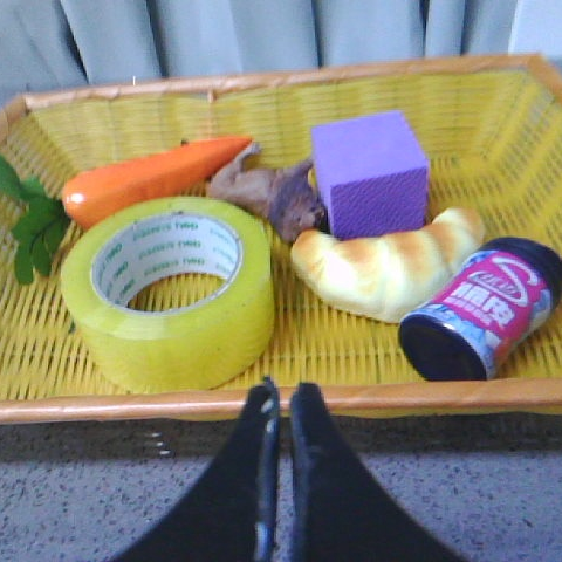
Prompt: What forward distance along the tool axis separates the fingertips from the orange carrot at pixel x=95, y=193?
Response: 27.9 cm

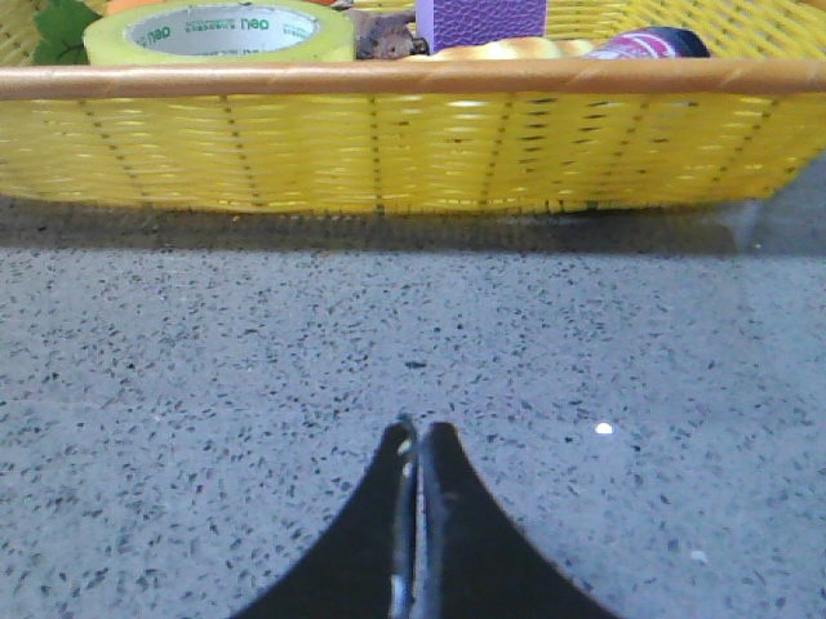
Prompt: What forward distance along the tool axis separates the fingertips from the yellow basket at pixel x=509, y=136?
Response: 11.0 cm

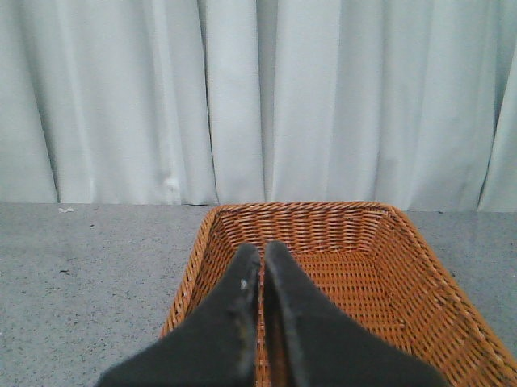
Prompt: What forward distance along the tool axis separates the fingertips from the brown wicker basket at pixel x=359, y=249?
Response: 34.5 cm

